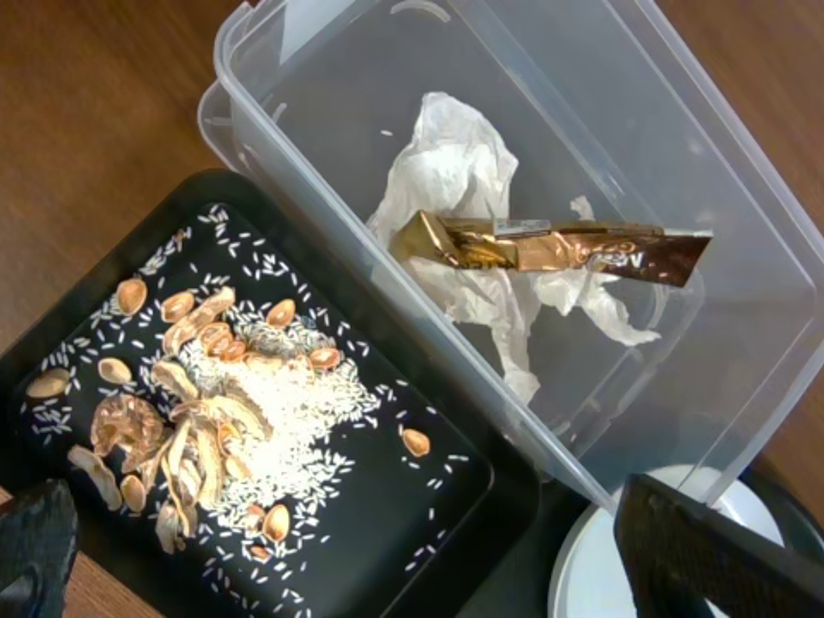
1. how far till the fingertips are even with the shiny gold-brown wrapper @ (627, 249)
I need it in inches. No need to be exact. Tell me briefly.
It's 8 in.
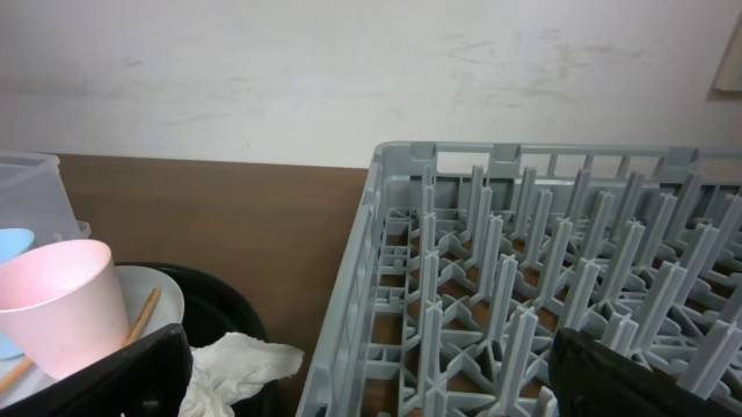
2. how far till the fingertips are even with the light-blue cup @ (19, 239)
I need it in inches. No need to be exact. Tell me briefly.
It's 8 in.
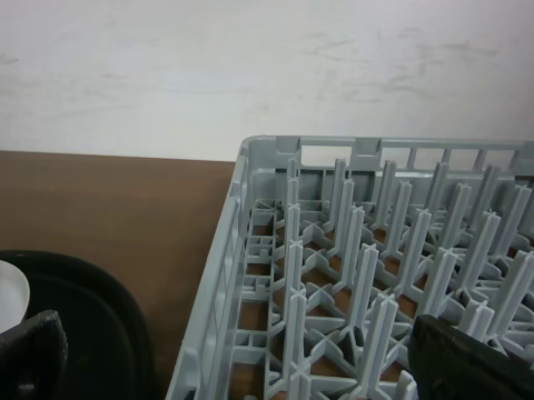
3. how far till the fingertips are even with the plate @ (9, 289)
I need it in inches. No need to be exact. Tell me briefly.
It's 8 in.
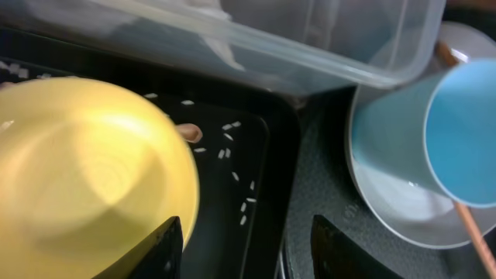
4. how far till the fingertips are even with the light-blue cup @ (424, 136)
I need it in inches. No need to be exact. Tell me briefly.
It's 2 in.
